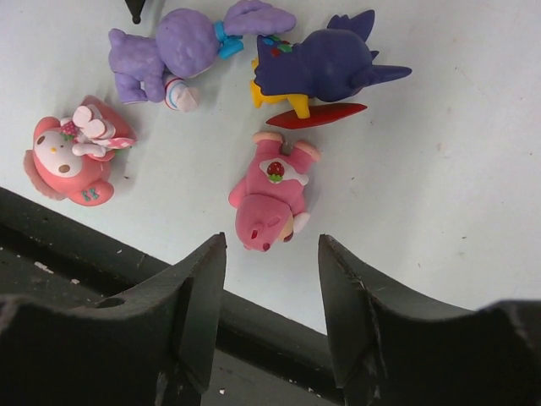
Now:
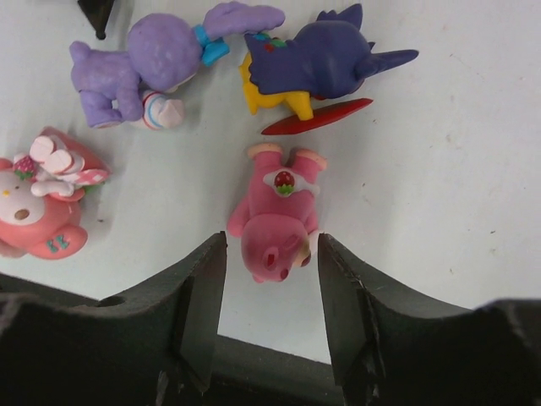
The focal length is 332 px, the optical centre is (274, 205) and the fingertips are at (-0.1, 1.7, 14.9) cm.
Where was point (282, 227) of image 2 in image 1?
[270, 208]
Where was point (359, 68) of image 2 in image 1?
[354, 79]
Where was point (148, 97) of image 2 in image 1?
[170, 83]
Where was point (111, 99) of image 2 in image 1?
[139, 80]
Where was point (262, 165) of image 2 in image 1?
[262, 151]
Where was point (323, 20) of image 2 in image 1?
[330, 28]
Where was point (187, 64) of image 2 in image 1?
[204, 59]
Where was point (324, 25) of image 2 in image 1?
[329, 34]
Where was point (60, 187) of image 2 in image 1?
[95, 149]
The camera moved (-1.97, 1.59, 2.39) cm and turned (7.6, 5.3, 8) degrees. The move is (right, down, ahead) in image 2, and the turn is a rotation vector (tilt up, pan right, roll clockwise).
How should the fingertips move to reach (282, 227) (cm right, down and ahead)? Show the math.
In image 1: (270, 208)
Lens distortion: small
Corrected for the turn = (270, 208) rotated by (-7.6, -5.3, -8) degrees = (243, 255)
Disparity in x = 243 − 282 = -39 px
Pixels from centre = 243 − 274 = -31 px
Depth = (focal length × move right − pixels from centre × move ahead) ÷ disparity = (332 × (-1.97) − (-31) × 2.39) ÷ (-39) = (-654.04 − (-74.09)) ÷ (-39) = -579.95 ÷ (-39) = 14.9 cm
Right of the camera = (x − centre x) × depth ÷ focal length = (282 − 274) × 14.9 ÷ 332 = 0.4 cm
Down from the camera = (y − centre y) × depth ÷ focal length = (227 − 205) × 14.9 ÷ 332 = 1.0 cm
From the fingertips = (right, down, depth) − fingertips = (0.4, 1.0, 14.9) − (-0.1, 1.7, 14.9) = (0.5, -0.7, 0.0) cm
Between the fingers? yes
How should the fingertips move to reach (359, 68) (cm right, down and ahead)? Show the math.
In image 1: (354, 79)
Lens distortion: small
Corrected for the turn = (354, 79) rotated by (-7.6, -5.3, -8) degrees = (305, 121)
Disparity in x = 305 − 359 = -54 px
Pixels from centre = 305 − 274 = 31 px
Depth = (focal length × move right − pixels from centre × move ahead) ÷ disparity = (332 × (-1.97) − 31 × 2.39) ÷ (-54) = (-654.04 − 74.09) ÷ (-54) = -728.13 ÷ (-54) = 13.5 cm
Right of the camera = (x − centre x) × depth ÷ focal length = (359 − 274) × 13.5 ÷ 332 = 3.5 cm
Down from the camera = (y − centre y) × depth ÷ focal length = (68 − 205) × 13.5 ÷ 332 = -5.6 cm
From the fingertips = (right, down, depth) − fingertips = (3.5, -5.6, 13.5) − (-0.1, 1.7, 14.9) = (3.6, -7.3, -1.4) cm
Between the fingers? no
